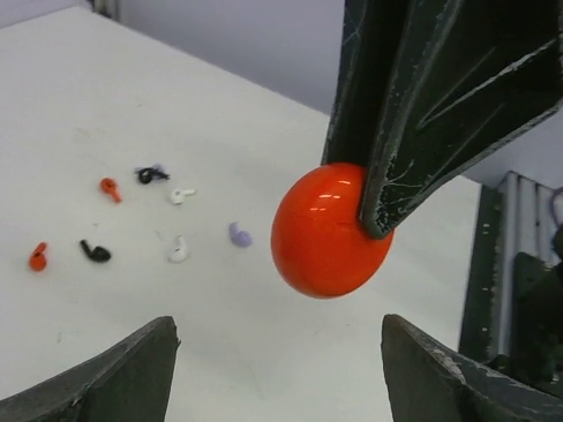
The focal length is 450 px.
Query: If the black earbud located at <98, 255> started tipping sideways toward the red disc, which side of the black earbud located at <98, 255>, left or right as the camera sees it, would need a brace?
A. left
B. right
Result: B. right
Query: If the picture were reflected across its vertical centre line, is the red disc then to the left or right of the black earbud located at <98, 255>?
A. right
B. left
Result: B. left
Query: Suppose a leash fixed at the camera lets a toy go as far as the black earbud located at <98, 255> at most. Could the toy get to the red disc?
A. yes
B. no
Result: A. yes
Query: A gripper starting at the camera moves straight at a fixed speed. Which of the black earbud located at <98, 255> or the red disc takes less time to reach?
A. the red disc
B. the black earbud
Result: A. the red disc
